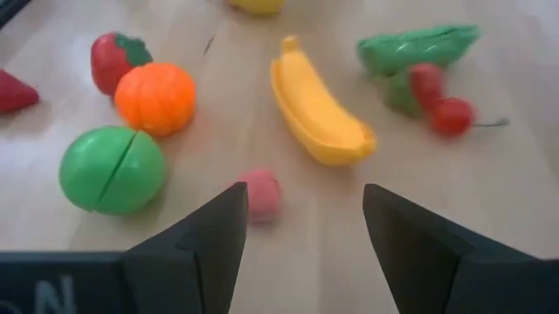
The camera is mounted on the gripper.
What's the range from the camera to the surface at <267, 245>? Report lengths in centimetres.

The distance from the camera to the surface at <267, 245> is 15.6 centimetres.

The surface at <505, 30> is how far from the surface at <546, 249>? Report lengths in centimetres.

The distance separating the surface at <546, 249> and the surface at <505, 30> is roughly 20.1 centimetres.

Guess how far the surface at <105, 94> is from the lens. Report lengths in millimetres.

The camera sees the surface at <105, 94> at a depth of 231 millimetres.

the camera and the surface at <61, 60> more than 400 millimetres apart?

No.

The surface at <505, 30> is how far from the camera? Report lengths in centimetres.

The surface at <505, 30> has a depth from the camera of 25.1 centimetres.

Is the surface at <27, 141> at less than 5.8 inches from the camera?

No.

